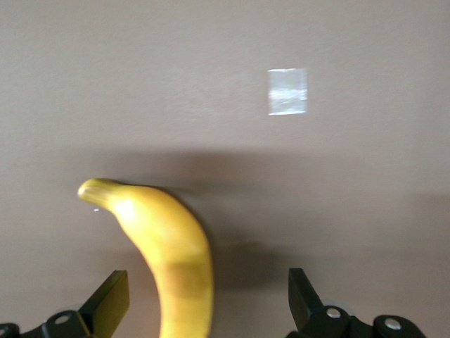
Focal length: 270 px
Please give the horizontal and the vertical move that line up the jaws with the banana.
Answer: 1.0 inches to the left; 0.9 inches up
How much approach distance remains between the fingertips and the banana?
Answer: approximately 0.3 inches
